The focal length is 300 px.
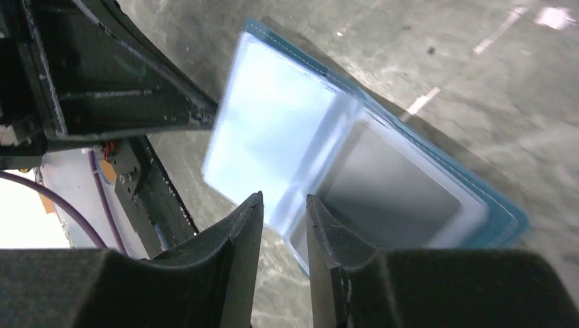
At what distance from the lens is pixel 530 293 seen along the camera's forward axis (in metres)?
0.03

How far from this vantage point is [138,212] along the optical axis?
338mm

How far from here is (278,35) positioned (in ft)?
0.52

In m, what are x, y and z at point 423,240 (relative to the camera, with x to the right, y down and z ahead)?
(0.055, 0.033, 0.126)

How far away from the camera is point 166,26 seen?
0.759 ft

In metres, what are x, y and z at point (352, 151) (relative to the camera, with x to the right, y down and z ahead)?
(0.027, -0.005, 0.140)

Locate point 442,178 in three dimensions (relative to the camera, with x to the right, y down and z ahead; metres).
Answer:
(0.059, 0.006, 0.117)

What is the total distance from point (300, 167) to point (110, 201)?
368 millimetres

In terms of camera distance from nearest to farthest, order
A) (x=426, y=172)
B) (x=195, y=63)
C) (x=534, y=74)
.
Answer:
(x=534, y=74) < (x=426, y=172) < (x=195, y=63)

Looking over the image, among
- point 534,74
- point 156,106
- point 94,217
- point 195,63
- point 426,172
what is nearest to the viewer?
point 534,74

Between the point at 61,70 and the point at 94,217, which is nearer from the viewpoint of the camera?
the point at 61,70

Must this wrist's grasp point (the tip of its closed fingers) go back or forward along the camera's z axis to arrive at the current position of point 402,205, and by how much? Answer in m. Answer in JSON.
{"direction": "back", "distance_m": 0.020}

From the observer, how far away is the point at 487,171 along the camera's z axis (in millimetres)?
109

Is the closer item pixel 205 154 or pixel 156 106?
pixel 156 106

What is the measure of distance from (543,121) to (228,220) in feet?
0.36

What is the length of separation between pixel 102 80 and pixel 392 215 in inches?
6.35

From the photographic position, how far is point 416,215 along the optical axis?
0.13 metres

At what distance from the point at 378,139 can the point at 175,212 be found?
225 millimetres

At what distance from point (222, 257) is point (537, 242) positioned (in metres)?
0.11

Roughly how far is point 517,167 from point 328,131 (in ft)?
0.25

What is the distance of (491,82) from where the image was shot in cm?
10.3

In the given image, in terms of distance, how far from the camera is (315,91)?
5.54 inches

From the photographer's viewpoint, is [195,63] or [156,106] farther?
[195,63]

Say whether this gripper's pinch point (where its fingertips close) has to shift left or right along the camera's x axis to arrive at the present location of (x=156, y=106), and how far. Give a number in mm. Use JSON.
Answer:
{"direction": "left", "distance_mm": 74}

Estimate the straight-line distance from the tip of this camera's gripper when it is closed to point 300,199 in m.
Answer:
0.02

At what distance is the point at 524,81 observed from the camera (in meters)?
0.10

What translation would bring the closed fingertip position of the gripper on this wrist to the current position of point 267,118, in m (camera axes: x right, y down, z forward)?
(-0.009, -0.042, 0.008)
